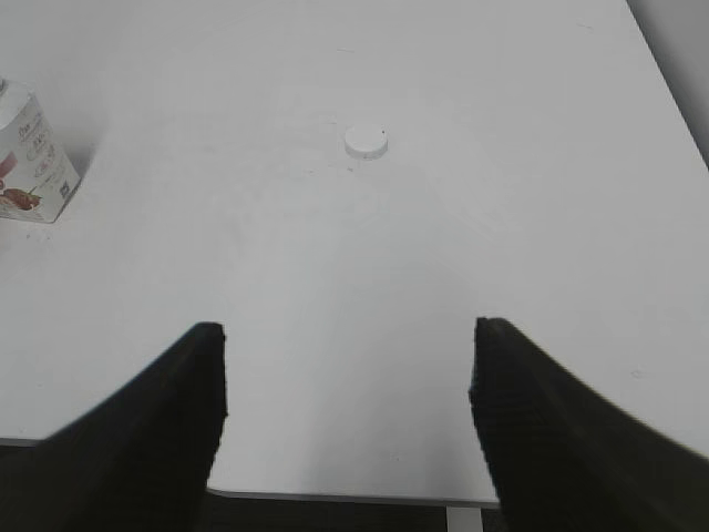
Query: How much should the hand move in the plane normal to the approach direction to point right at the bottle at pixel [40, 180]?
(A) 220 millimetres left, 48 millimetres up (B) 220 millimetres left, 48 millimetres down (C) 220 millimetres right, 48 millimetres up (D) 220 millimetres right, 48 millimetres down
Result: B
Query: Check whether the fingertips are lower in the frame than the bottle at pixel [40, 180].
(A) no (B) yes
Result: B
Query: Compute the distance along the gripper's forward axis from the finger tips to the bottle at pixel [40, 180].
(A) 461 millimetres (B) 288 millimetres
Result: B
